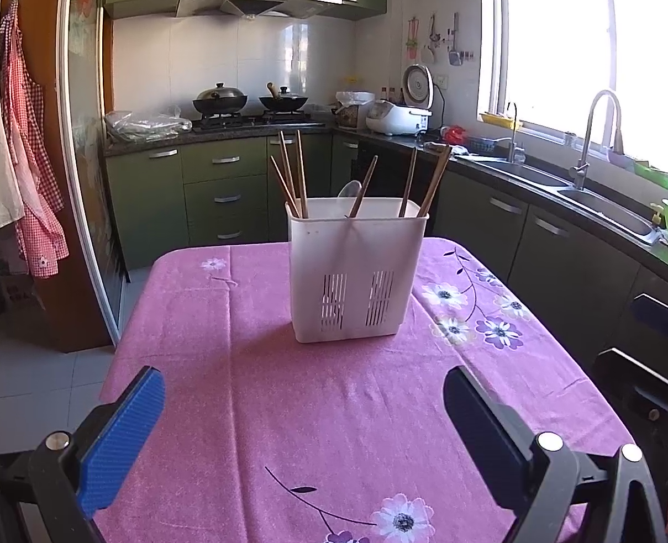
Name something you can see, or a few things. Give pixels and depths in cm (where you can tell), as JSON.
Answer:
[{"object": "white utensil holder", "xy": [354, 274], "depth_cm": 35.5}, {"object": "red checked apron", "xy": [31, 152], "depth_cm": 72.3}, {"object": "tall tap", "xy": [589, 128]}, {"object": "white rice cooker", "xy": [398, 116], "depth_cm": 156.1}, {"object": "desk", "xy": [252, 412], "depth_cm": 30.2}, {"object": "pale spoon", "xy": [350, 189]}]

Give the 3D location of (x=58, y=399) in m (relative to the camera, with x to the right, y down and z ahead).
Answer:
(-1.090, 0.516, 0.957)

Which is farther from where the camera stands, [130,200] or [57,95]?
[130,200]

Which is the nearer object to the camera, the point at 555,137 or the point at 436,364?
the point at 436,364

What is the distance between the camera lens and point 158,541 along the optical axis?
0.17 metres

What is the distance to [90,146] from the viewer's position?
116.8 centimetres

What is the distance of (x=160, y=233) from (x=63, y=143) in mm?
921

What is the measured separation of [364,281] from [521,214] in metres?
0.82

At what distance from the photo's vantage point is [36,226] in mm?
793

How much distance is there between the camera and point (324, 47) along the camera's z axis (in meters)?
2.10

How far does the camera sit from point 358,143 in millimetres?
1670

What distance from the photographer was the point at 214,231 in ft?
6.05

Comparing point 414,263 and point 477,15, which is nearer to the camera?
point 414,263

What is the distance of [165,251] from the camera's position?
1762 mm

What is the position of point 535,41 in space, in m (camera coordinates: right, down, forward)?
(1.072, -1.177, 1.220)

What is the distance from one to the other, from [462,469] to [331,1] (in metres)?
2.17

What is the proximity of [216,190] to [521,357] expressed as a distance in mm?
1702

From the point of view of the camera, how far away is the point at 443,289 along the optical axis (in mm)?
521
